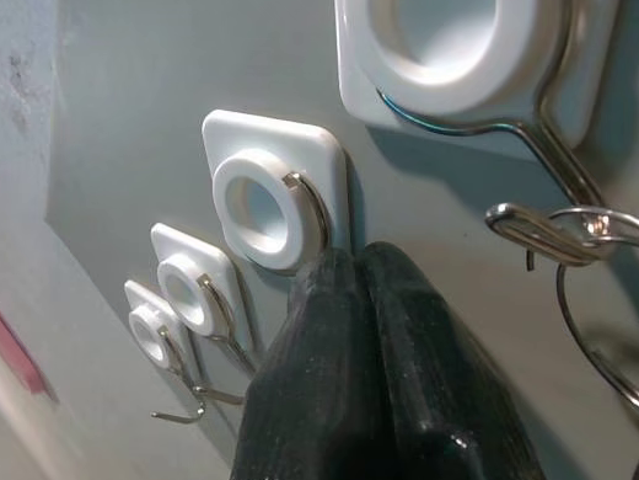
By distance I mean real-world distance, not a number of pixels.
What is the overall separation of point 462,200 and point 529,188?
0.013 metres

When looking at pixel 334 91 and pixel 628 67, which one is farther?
pixel 334 91

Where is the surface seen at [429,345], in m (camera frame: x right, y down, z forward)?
(0.014, 0.014, 0.065)

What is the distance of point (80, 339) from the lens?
345 millimetres

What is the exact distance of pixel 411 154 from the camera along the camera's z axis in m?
0.091

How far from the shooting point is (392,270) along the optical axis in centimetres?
8.9

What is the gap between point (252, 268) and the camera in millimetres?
146

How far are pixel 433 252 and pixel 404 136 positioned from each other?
0.94 inches

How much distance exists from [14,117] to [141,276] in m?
0.108

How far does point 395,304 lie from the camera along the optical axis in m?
0.075

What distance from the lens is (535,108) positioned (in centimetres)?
6.9

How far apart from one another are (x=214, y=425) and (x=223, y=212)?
13.9 centimetres

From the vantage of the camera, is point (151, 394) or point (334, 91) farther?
point (151, 394)

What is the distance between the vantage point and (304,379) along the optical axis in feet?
0.198

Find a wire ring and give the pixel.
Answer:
(601, 268)

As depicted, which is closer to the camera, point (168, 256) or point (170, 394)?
point (168, 256)

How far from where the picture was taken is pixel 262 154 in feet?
0.369

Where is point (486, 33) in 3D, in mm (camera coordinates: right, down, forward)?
(23, -28, 67)
